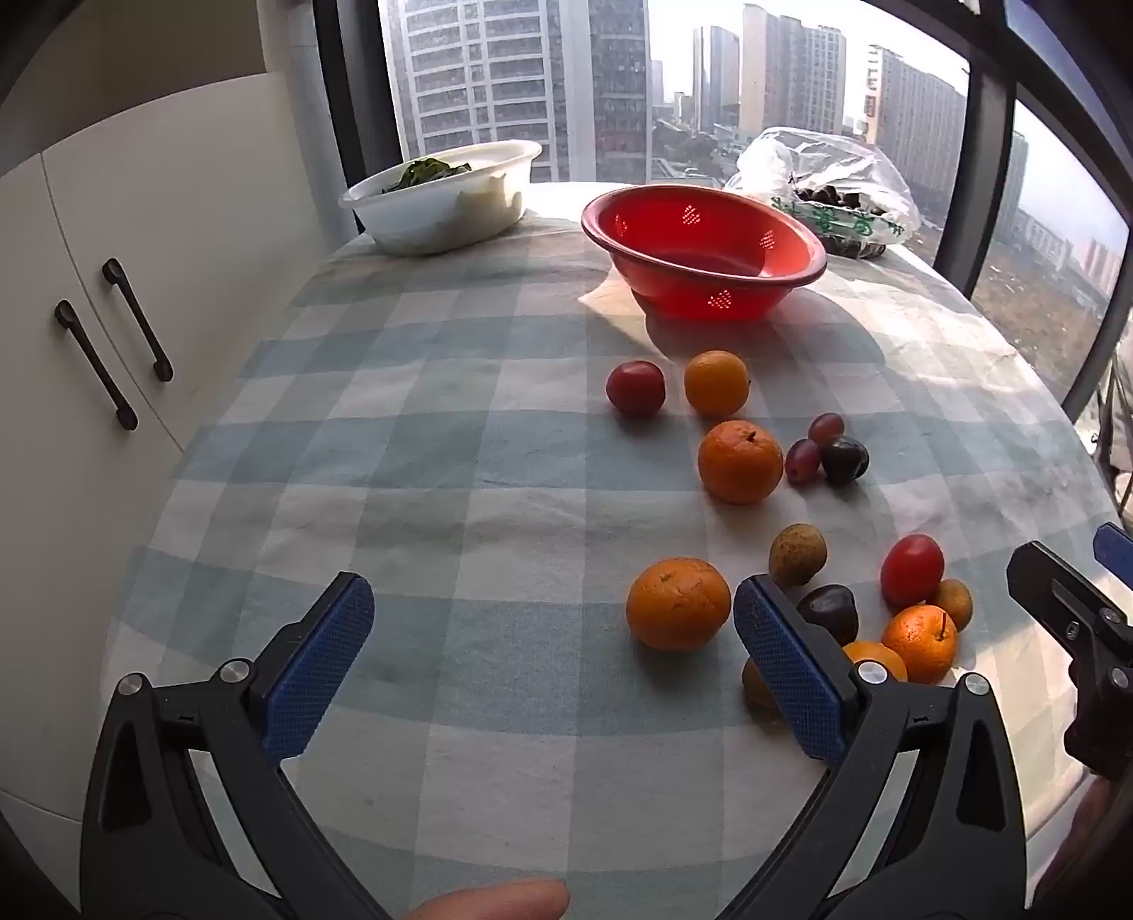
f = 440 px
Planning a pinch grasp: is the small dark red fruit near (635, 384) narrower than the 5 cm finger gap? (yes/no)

Yes

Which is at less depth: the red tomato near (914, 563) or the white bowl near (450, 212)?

The red tomato

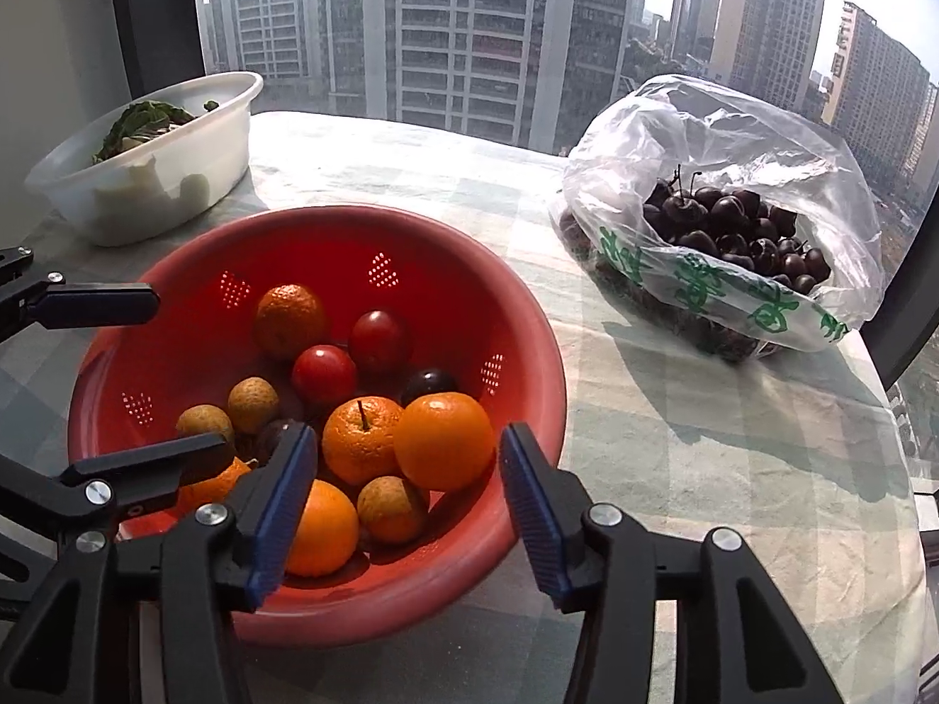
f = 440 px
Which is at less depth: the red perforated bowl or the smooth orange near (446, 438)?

The smooth orange

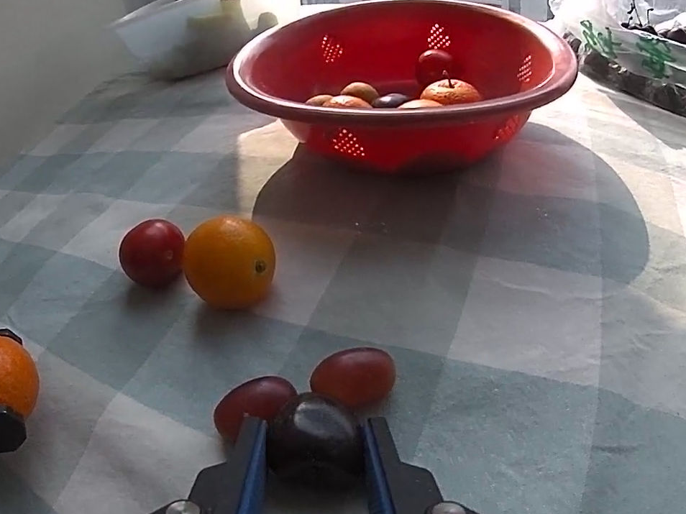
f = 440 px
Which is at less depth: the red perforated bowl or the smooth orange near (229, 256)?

The smooth orange

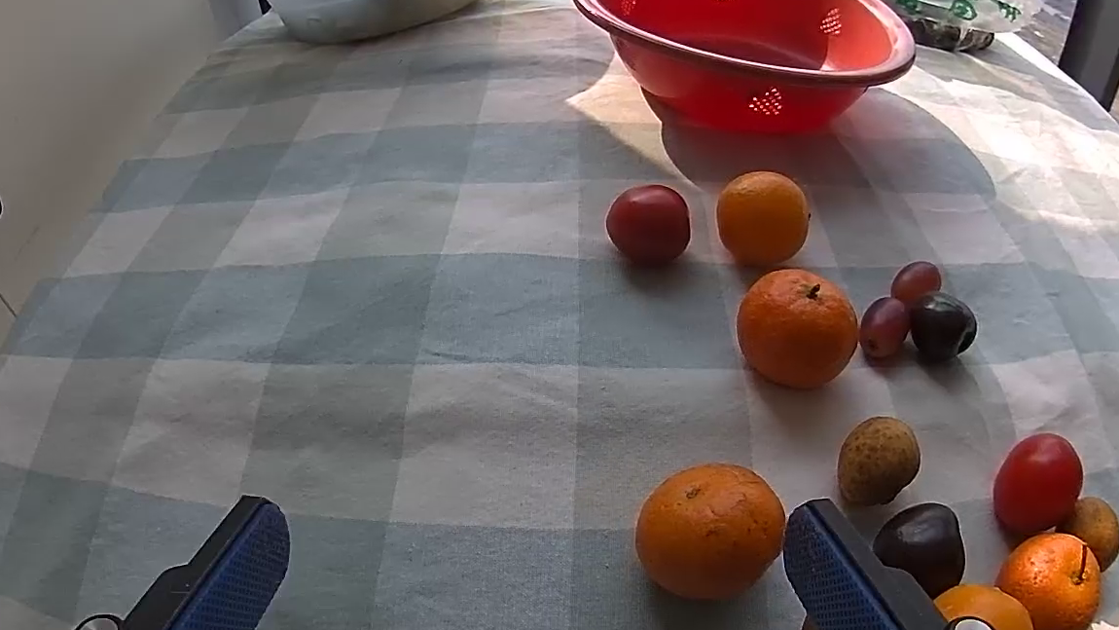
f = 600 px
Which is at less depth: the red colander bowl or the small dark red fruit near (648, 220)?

The small dark red fruit

